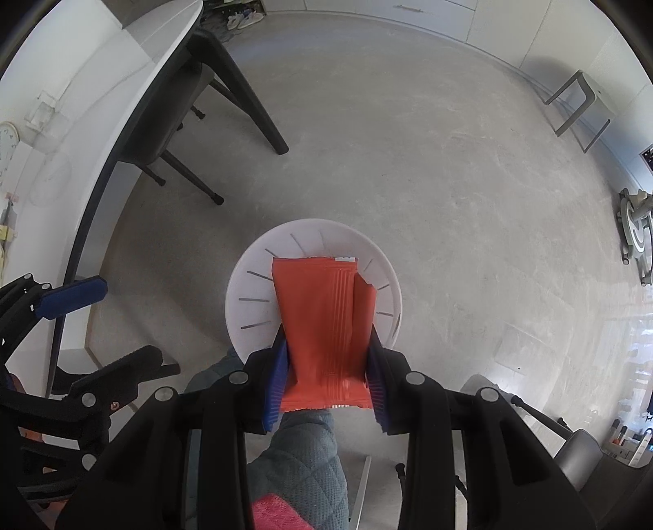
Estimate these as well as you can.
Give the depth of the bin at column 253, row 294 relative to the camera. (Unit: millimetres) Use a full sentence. The bin at column 253, row 294 has a depth from the camera of 406 millimetres.
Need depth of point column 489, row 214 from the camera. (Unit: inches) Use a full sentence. The distance between the lens and point column 489, row 214 is 32.4 inches.
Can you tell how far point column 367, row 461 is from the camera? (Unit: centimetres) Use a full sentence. Looking through the camera, point column 367, row 461 is about 71.7 centimetres away.
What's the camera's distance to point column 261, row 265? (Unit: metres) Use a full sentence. The distance between the lens and point column 261, row 265 is 0.391 metres.
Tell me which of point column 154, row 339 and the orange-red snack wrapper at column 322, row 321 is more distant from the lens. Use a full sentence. Of point column 154, row 339 and the orange-red snack wrapper at column 322, row 321, the camera is farther from point column 154, row 339.
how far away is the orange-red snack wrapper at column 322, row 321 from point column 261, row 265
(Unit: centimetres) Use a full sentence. A straight line from point column 261, row 265 to the orange-red snack wrapper at column 322, row 321 would be 30.6 centimetres long.
